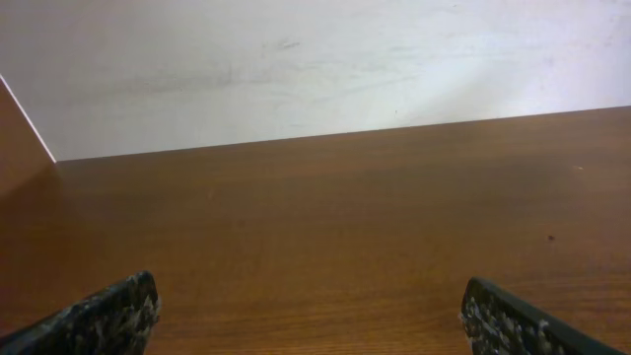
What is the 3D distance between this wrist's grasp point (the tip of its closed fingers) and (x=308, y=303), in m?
0.215

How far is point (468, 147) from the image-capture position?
51.7 centimetres

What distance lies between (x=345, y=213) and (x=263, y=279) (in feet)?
0.440

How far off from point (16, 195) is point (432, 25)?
764 millimetres

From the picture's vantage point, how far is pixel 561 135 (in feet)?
1.705

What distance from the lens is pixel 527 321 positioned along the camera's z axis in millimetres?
70

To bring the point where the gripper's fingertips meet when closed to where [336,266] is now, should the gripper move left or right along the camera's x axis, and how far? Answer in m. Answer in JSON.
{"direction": "right", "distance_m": 0.022}

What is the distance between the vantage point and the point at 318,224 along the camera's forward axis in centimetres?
39.1

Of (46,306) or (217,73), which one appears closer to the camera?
(46,306)

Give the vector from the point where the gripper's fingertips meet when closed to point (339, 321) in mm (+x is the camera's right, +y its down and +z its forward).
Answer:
(21, 90, 179)

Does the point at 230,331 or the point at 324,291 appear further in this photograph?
the point at 324,291

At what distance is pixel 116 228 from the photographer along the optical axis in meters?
0.430

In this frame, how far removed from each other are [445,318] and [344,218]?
6.42 inches

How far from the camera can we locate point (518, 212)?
0.369m

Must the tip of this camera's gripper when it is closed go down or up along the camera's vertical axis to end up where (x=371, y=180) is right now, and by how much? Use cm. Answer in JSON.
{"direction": "up", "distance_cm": 2.9}

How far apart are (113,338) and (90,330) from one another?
1.2cm

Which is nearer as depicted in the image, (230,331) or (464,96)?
(230,331)

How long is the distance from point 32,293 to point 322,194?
1.142 ft

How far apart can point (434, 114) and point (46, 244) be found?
2.104ft

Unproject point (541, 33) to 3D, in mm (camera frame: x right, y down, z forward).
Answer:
(377, -242, 530)

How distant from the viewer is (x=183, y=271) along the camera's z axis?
13.62 inches

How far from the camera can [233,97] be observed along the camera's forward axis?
59.2 centimetres

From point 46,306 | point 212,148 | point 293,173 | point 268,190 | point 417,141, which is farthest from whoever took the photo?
point 212,148

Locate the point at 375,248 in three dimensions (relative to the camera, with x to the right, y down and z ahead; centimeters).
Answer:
(6.4, 7.5, 34.5)

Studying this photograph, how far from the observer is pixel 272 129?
0.623 m

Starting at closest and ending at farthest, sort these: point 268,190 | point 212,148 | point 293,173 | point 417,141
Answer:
point 268,190 → point 293,173 → point 417,141 → point 212,148

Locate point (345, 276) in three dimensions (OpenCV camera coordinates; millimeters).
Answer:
(29, 97, 316)
